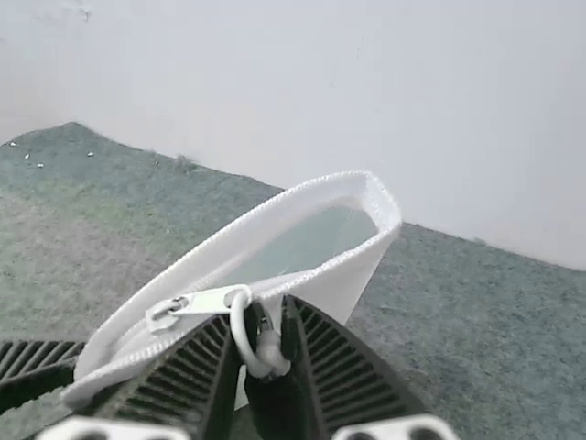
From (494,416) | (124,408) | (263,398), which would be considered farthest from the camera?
(494,416)

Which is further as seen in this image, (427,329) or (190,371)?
(427,329)

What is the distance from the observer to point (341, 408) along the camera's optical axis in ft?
0.273

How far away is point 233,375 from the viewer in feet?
0.350

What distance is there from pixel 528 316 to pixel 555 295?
0.045 metres

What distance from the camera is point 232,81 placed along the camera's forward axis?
543 mm

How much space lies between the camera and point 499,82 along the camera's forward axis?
39.2cm

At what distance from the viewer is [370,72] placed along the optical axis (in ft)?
1.462

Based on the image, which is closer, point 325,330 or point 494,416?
point 325,330

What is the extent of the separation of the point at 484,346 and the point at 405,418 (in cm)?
33.1

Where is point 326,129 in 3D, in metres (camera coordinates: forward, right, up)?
(0.514, 0.032, 0.114)

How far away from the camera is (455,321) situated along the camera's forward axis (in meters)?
0.384

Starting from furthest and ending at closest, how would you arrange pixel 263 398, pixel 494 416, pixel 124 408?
pixel 494 416 > pixel 263 398 > pixel 124 408

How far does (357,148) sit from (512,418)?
32.2 cm

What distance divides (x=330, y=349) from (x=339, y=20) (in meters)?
0.405

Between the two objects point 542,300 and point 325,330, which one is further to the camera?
point 542,300

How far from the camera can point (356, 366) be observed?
0.308 ft

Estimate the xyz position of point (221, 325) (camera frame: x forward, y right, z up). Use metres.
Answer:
(0.113, -0.022, -0.029)

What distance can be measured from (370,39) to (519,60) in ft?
0.466

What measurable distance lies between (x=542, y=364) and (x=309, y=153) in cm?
34.9

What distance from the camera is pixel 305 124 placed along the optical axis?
525 mm

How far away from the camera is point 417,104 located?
44.3 cm

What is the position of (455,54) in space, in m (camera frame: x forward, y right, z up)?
(0.395, 0.147, 0.158)
